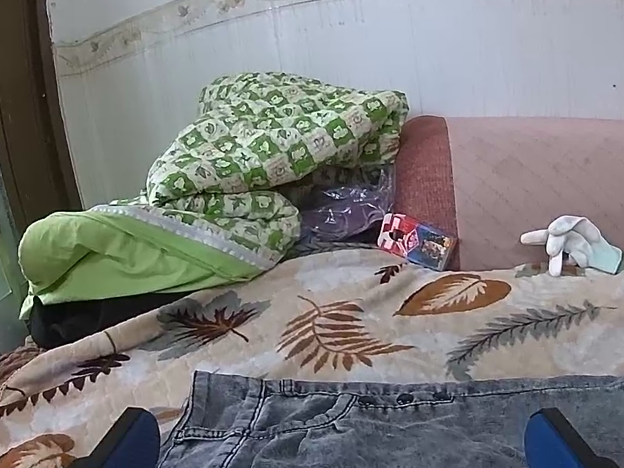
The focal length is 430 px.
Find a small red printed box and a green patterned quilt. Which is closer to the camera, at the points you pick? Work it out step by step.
Small red printed box: at (405, 236), depth ≈ 66.5 cm
Green patterned quilt: at (209, 220), depth ≈ 58.2 cm
Compare the depths: 58.2 < 66.5
Answer: green patterned quilt
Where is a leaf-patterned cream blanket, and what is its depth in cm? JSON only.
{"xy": [342, 315], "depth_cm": 52.0}
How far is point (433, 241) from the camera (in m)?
0.65
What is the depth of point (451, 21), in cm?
76.2
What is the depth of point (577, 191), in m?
0.60
